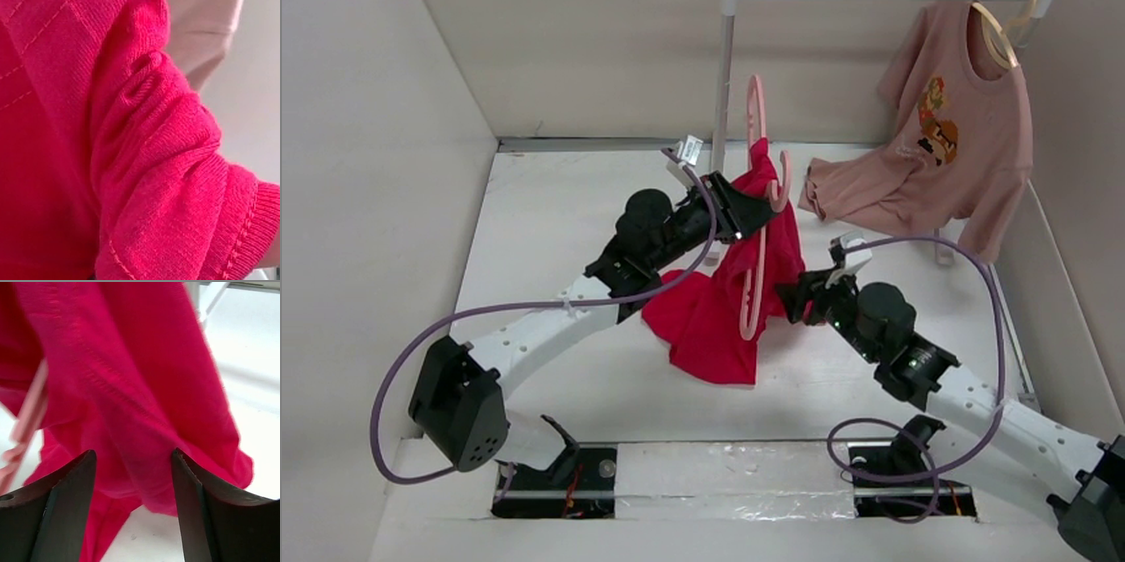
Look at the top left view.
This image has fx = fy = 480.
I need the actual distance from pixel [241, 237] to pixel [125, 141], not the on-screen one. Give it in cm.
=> The distance is about 3.6 cm.
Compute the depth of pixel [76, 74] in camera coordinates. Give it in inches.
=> Maybe 4.9 in.
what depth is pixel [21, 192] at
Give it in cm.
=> Somewhere near 15.3 cm.
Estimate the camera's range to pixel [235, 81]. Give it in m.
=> 0.664 m, roughly.
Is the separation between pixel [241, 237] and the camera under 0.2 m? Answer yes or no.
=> Yes.
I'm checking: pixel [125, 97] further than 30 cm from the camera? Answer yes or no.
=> No.
